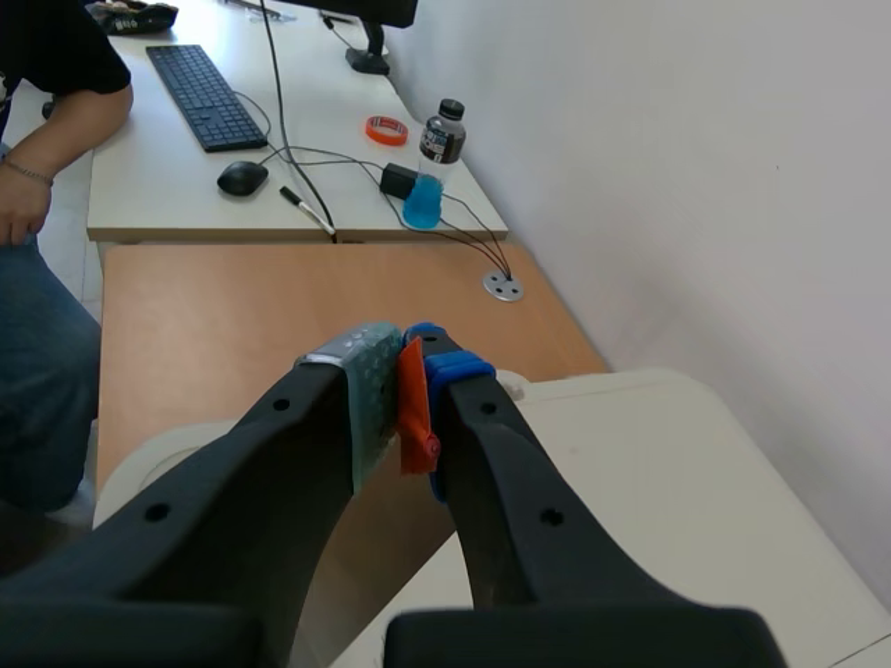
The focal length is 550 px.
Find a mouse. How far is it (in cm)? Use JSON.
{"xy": [242, 177], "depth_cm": 88.1}
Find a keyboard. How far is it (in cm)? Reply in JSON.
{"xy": [217, 118], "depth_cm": 99.6}
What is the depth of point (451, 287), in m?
0.90
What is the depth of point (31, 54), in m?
0.78
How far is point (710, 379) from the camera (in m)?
0.71
